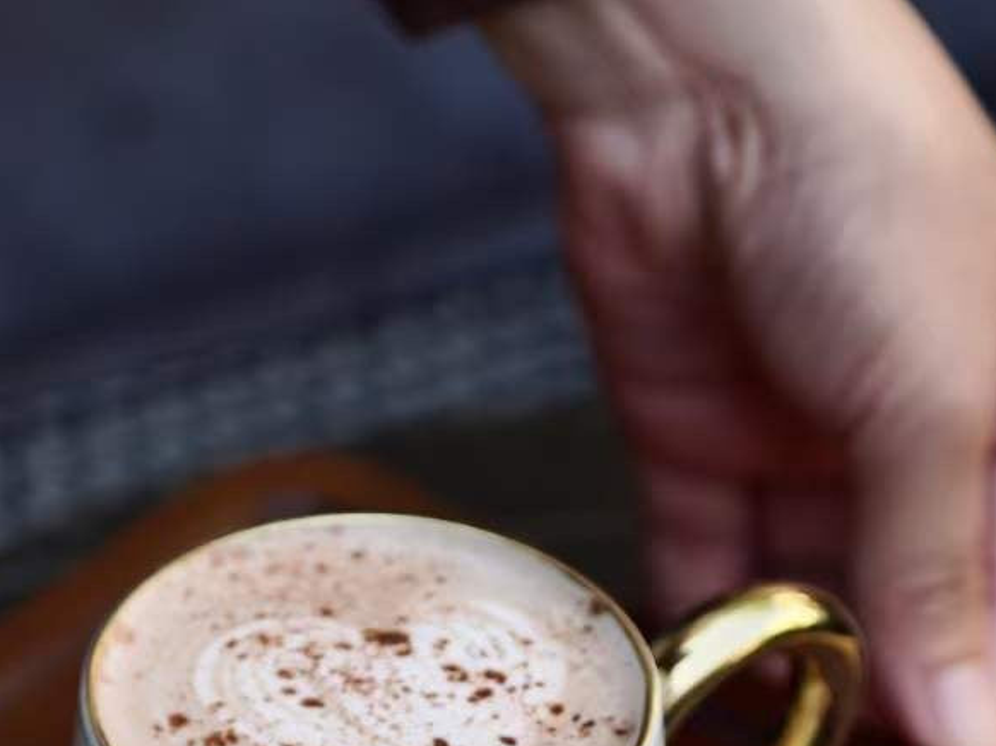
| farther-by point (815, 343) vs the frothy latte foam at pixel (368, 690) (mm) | 181 |
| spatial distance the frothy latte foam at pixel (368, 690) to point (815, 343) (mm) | 207 |
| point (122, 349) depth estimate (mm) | 1077 |
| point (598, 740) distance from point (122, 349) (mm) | 481 |
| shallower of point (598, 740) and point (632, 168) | point (598, 740) |
